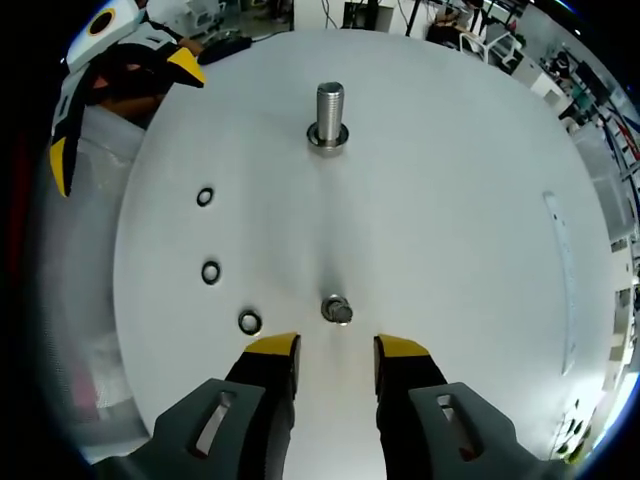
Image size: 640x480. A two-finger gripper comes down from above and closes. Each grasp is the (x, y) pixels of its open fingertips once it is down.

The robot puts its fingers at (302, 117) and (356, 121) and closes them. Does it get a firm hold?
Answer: Yes

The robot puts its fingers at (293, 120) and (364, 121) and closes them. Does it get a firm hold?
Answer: Yes

